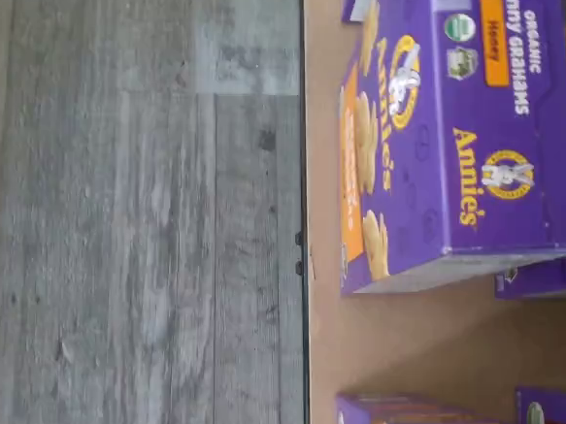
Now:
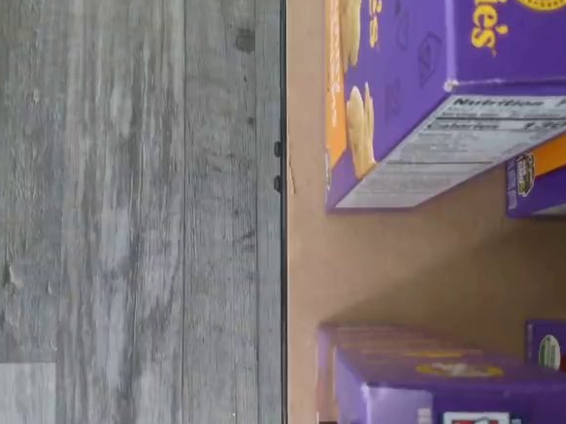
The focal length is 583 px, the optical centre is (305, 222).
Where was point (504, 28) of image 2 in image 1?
[482, 212]
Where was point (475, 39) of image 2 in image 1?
[462, 219]
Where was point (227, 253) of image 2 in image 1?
[252, 327]
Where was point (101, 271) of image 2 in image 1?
[142, 344]
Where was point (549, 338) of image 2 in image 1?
[534, 404]
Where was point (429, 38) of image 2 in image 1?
[431, 212]
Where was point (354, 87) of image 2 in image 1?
[370, 210]
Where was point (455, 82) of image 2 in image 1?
[450, 249]
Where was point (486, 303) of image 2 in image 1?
[481, 373]
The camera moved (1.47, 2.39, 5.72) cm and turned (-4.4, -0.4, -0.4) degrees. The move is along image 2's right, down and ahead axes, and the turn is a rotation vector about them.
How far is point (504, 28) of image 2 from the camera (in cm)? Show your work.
Same point in image 1: (482, 212)
Lens distortion: small
Corrected for the turn = (482, 212) rotated by (4.4, 0.4, 0.4) degrees = (487, 168)
Parallax in y = 168 - 28 = 140 px
Pixels from centre = 168 - 222 = -54 px
Depth = (focal length * move down - pixels from centre * move ahead) / parallax = (583 * 2.39 - (-54) * 5.72) / 140 = (1393.37 - (-308.88)) / 140 = 1702.25 / 140 = 12.2 cm
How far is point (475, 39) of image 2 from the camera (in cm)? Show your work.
Same point in image 1: (462, 219)
Lens distortion: small
Corrected for the turn = (462, 219) rotated by (4.4, 0.4, 0.4) degrees = (467, 175)
Parallax in y = 175 - 39 = 136 px
Pixels from centre = 175 - 222 = -47 px
Depth = (focal length * move down - pixels from centre * move ahead) / parallax = (583 * 2.39 - (-47) * 5.72) / 136 = (1393.37 - (-268.84)) / 136 = 1662.21 / 136 = 12.2 cm
